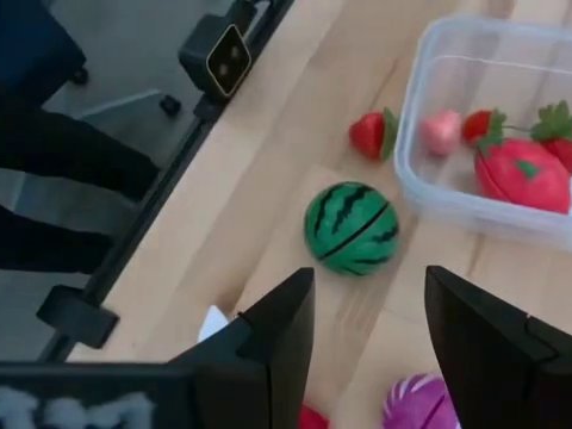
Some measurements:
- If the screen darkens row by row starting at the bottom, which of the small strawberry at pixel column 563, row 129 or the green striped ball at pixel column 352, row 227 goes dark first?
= the green striped ball
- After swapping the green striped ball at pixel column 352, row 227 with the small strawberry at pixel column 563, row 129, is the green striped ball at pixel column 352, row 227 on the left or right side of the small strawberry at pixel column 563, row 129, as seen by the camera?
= right
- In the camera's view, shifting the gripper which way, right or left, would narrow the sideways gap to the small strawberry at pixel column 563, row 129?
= right
